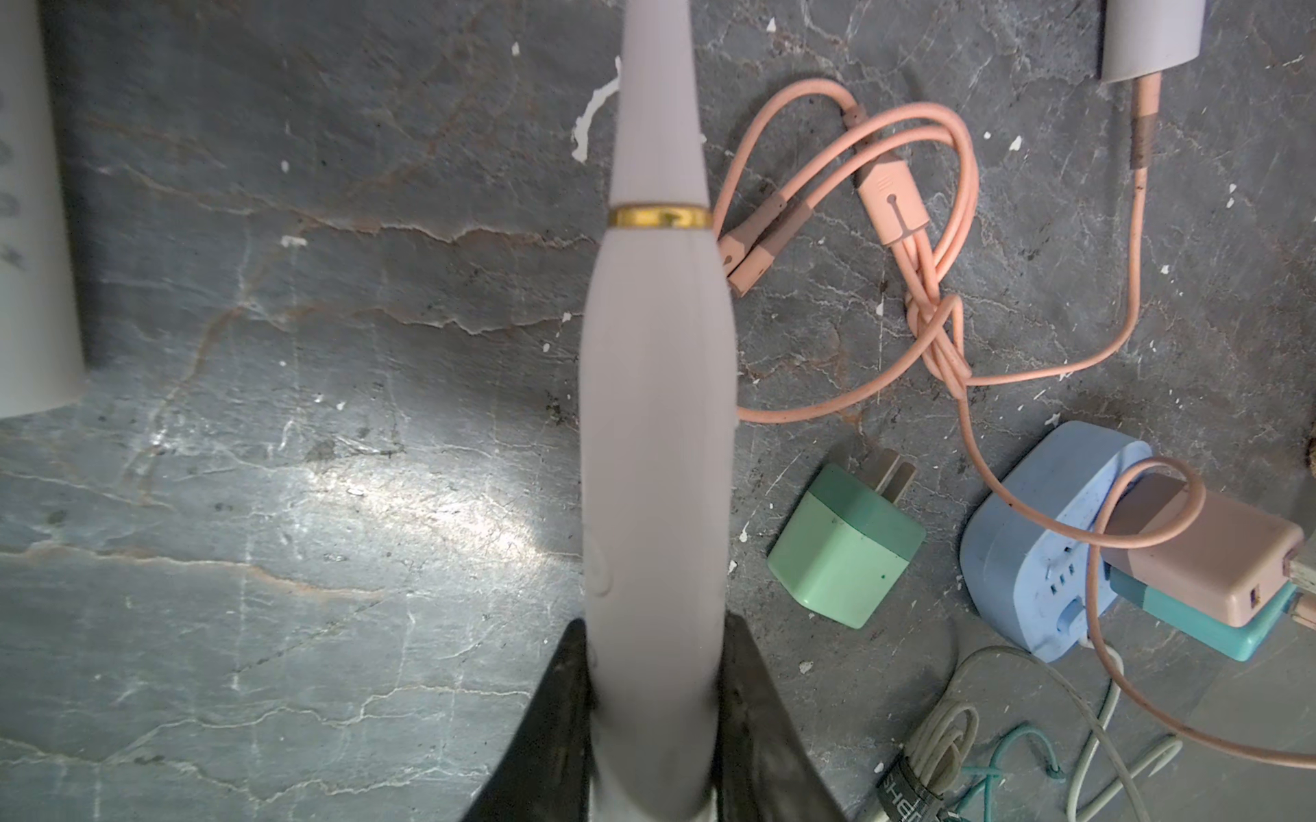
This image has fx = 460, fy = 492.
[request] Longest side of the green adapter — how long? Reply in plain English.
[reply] In real life, the green adapter is about 6.6 centimetres long.
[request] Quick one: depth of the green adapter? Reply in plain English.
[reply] The green adapter is at a depth of 15.9 centimetres.
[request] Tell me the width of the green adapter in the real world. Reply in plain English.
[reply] From the image, the width of the green adapter is estimated at 4.5 centimetres.
